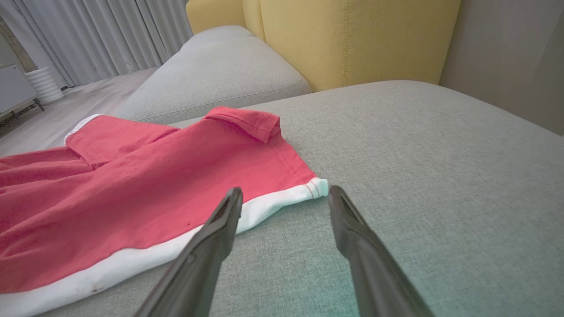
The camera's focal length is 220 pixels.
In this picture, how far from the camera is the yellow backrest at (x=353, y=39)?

around 47 centimeters

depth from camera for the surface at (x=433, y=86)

around 37 centimeters

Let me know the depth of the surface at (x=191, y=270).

around 6 centimeters

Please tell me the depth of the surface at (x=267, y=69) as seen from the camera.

around 63 centimeters

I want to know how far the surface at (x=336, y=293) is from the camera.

around 13 centimeters

